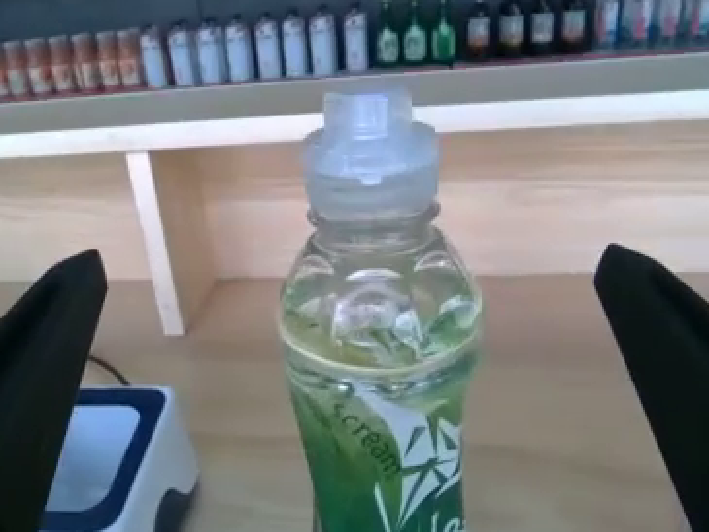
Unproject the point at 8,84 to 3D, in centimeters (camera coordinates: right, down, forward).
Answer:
(-106.9, -56.2, 189.0)

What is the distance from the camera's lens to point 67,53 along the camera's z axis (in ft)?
6.08

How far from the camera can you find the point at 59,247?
590 millimetres

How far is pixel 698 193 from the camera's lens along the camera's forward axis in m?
0.54

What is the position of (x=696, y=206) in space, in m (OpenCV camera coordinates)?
(0.279, -0.048, 0.541)

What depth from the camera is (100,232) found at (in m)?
0.58

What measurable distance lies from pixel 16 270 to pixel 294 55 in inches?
53.18

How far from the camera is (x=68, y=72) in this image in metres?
1.88

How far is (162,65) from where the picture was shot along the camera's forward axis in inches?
73.01

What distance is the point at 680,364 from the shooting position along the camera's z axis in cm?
10.0

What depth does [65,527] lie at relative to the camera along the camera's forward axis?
0.24 metres

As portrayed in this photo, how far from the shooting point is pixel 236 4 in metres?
1.89

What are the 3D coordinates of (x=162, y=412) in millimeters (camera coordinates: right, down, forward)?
(-98, 75, 311)
